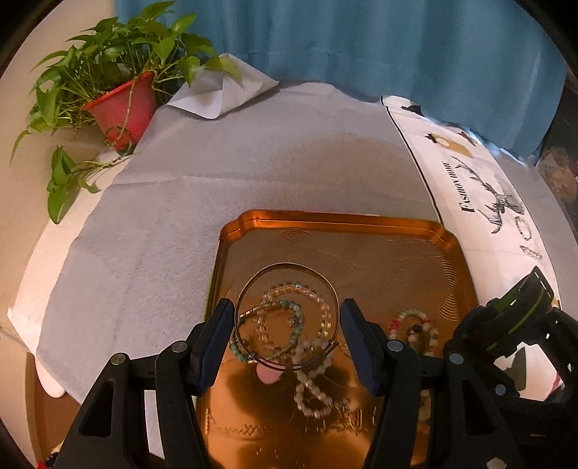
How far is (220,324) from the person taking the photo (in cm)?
8.7

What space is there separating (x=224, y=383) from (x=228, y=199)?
192 millimetres

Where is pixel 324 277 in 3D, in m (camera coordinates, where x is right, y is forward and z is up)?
(0.033, 0.193, -0.029)

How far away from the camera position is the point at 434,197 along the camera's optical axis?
25.5 centimetres

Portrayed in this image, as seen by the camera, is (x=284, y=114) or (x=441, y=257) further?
(x=284, y=114)

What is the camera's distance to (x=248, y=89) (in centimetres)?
36.5

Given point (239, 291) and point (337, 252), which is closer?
point (239, 291)

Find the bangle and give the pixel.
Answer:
(287, 318)

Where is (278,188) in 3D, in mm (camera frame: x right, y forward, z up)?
(-11, 256, 67)

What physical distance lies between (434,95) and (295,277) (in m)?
0.56

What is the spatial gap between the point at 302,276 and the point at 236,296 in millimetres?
60

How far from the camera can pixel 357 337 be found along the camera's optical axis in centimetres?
8.9

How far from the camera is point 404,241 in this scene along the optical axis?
0.703 ft

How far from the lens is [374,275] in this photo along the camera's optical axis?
19.3 centimetres

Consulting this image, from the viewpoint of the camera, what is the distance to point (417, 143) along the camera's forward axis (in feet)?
1.11

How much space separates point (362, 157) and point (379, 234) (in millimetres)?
142

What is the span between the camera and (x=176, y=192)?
25.7 centimetres

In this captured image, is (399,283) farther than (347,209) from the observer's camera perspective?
No
